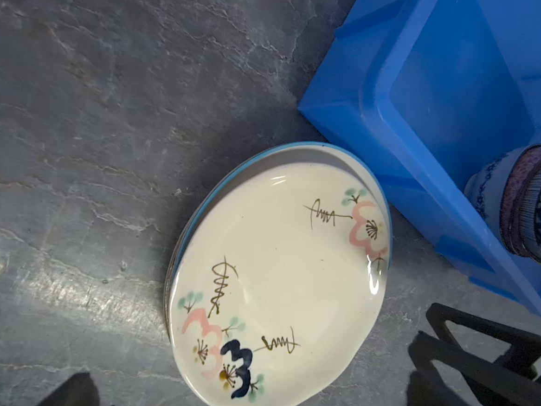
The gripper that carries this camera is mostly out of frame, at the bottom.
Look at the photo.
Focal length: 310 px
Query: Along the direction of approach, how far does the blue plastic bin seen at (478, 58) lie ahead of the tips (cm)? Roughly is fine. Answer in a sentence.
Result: The remaining forward travel before the fingers are even with the blue plastic bin seen at (478, 58) is 32 centimetres.
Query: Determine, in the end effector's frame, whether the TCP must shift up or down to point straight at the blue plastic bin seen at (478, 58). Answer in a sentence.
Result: In gripper coordinates, the vertical direction toward the blue plastic bin seen at (478, 58) is up.
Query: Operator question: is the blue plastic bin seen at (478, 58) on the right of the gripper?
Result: Yes.
